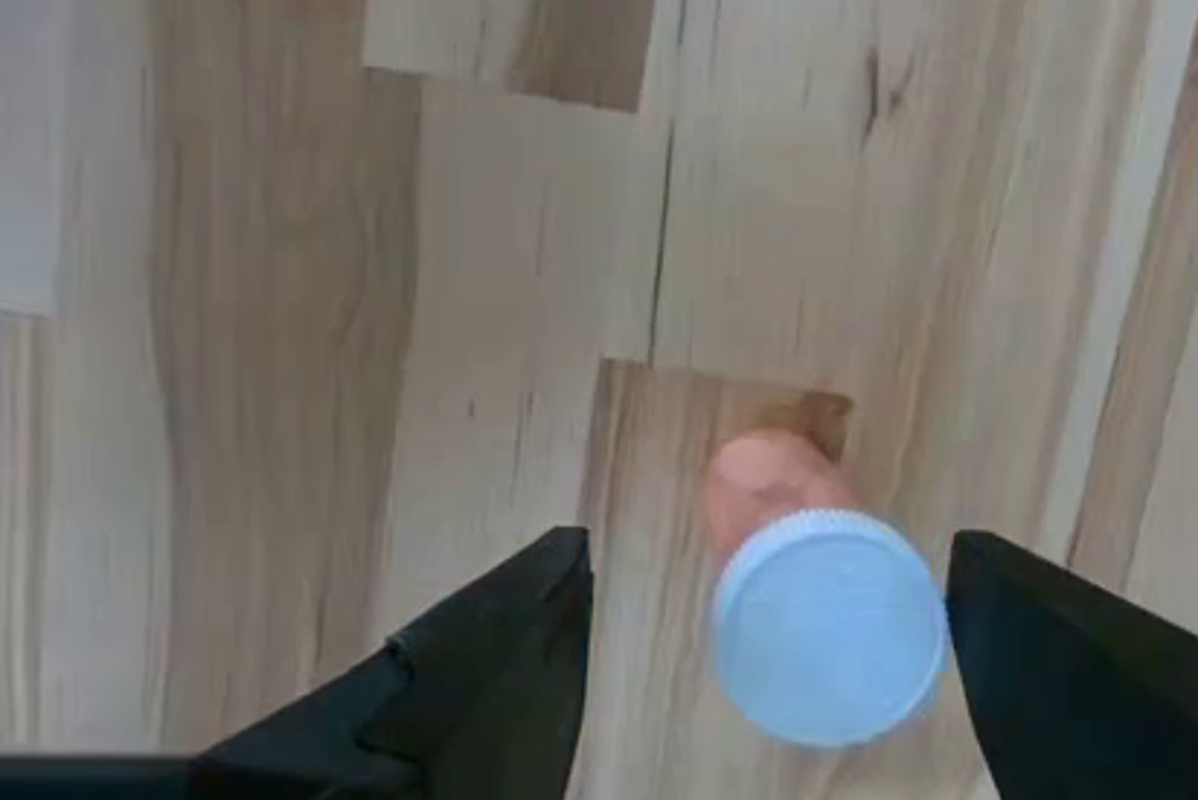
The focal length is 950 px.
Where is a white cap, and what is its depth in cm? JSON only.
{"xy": [830, 626], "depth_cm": 12.9}
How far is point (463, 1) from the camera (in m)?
0.153
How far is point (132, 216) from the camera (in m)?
0.159
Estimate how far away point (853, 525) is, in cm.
12.8
